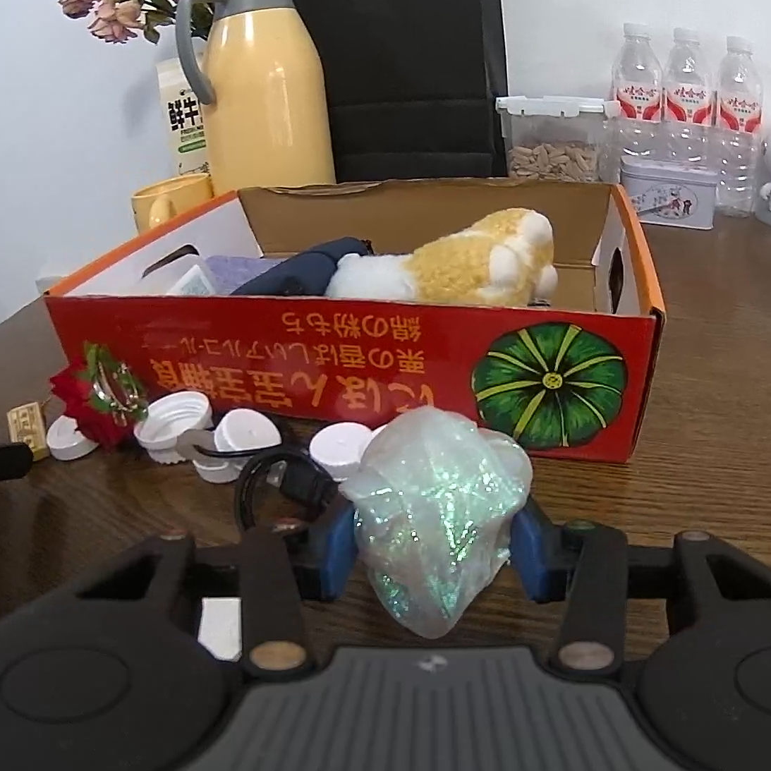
**The red box seen at (355, 356) is the target. Does the glittery bag seen at (439, 503) need to go farther from the camera or closer to it to reach it? Answer with one word.**
farther

**Is the glittery bag seen at (439, 503) wider than 9.1 cm in width?**
no

**From the camera's view, to reach the plush toy, which way must the red box seen at (355, 356) travel horizontally?**
right

**Going from the glittery bag seen at (439, 503) to the plush toy seen at (477, 256), what are the camera-frame left/right, up/down and forward/back distances?**
1.8 cm right, 8.5 cm up, 11.5 cm forward

**Compared with the red box seen at (355, 356), is the glittery bag seen at (439, 503) down or up in the picture?**
down

